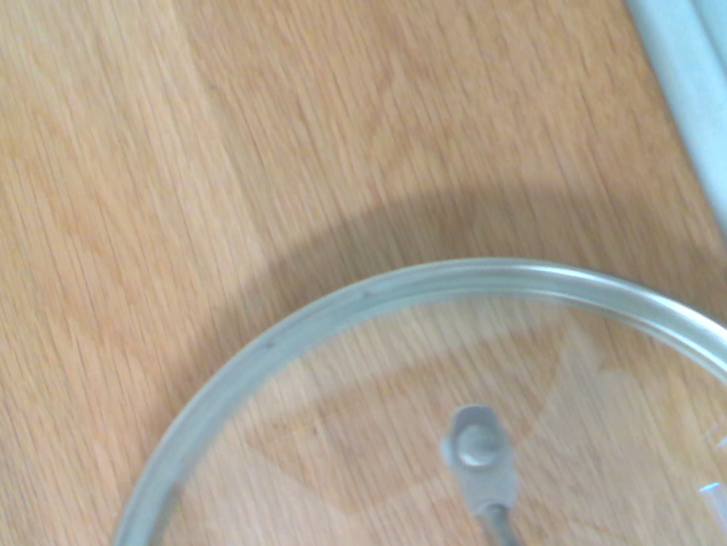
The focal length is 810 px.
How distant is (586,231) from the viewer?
19.3cm

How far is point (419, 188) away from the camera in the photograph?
194mm

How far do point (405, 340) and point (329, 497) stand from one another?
41mm

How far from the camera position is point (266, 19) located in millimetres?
197

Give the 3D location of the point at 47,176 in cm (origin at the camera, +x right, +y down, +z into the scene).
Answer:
(-7.5, -2.3, 19.4)

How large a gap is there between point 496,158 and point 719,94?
0.056m

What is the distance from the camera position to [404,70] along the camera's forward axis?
0.645 feet

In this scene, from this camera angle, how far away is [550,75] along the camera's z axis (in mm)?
196

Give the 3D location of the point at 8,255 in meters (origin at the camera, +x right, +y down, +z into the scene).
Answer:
(-0.083, -0.004, 0.192)

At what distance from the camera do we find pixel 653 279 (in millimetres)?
193

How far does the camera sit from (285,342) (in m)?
0.189

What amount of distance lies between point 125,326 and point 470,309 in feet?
0.266

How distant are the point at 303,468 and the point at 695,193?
113 mm

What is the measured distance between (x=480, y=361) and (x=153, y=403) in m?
0.077

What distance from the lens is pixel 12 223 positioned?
0.633ft

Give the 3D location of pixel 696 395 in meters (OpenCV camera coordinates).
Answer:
(0.078, 0.029, 0.192)

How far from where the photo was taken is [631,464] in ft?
0.624

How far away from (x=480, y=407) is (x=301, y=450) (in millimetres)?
43
